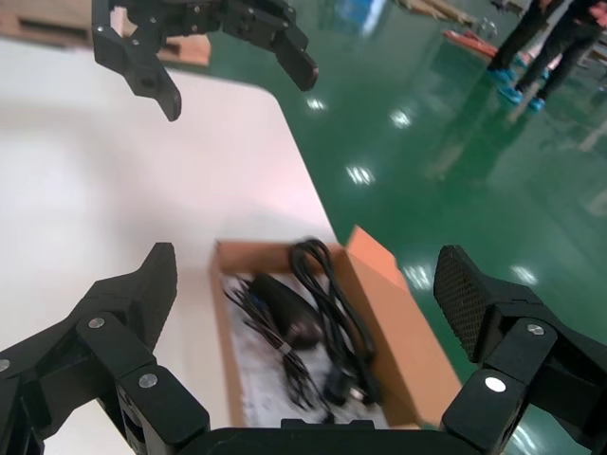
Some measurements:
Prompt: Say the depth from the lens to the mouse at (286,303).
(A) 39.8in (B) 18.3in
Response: B

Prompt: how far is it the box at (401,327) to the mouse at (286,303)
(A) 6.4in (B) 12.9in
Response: A

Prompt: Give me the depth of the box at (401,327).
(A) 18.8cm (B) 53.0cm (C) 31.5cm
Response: B

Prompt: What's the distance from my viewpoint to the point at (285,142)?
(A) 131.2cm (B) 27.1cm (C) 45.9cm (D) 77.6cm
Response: D

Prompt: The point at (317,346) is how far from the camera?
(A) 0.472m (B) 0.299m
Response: A

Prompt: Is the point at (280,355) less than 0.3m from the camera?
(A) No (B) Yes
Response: A

